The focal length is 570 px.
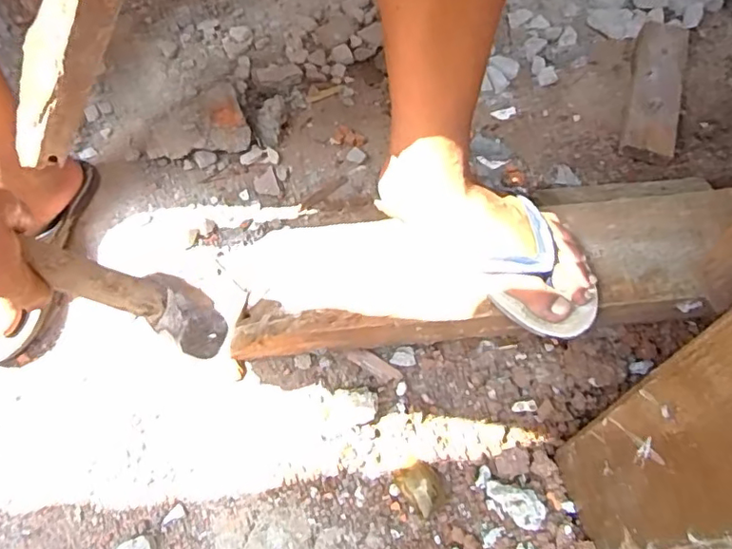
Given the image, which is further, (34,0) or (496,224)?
(34,0)

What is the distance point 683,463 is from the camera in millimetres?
317

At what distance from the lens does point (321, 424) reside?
1.848ft

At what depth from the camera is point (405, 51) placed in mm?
435

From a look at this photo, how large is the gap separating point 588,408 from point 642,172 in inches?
12.57

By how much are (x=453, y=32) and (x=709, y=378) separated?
28.4 cm

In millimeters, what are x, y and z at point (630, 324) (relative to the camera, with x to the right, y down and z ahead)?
(284, 54, 607)

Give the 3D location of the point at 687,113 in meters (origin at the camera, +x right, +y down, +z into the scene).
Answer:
(0.433, -0.217, 0.761)

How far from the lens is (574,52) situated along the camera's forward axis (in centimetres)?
81.7

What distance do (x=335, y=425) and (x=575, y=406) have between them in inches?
9.74

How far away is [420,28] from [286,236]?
0.312 meters

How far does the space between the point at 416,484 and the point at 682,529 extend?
0.727 ft

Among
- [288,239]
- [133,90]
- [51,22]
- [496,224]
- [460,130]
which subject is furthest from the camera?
[133,90]

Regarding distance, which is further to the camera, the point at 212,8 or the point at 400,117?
the point at 212,8

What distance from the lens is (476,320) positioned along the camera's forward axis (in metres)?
0.574

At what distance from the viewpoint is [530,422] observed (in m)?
0.568

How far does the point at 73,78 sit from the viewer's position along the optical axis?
438 millimetres

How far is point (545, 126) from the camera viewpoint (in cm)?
75.9

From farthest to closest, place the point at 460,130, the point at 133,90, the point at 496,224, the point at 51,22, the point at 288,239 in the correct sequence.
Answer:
the point at 133,90 → the point at 288,239 → the point at 496,224 → the point at 460,130 → the point at 51,22

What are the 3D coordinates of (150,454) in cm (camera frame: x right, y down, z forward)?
(-21.3, 17.9, 56.1)

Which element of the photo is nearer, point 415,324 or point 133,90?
point 415,324

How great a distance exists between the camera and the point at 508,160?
730 mm

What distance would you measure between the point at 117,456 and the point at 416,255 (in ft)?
1.182
